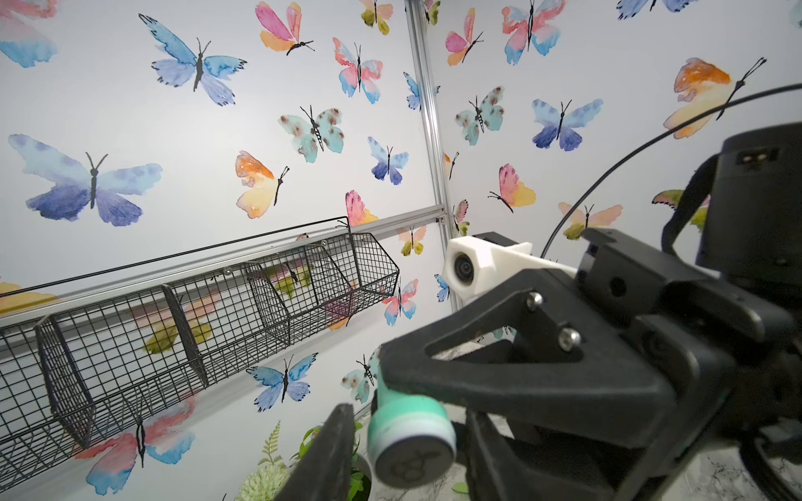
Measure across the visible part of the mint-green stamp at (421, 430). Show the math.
True span: about 2.4 cm
Edge pixels: (369, 423), (455, 436)
Span in pixels = sqrt((455 - 369)^2 + (436 - 423)^2) = 87 px
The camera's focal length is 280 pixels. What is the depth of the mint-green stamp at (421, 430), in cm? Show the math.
Depth = focal length * true span / span in pixels = 280 * 2.4 / 87 = 7.7 cm
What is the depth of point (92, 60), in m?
0.379
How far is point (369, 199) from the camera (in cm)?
69.8
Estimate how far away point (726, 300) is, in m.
0.071
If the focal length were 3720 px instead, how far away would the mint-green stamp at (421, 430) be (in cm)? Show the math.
Depth = focal length * true span / span in pixels = 3720 * 2.4 / 87 = 102.6 cm
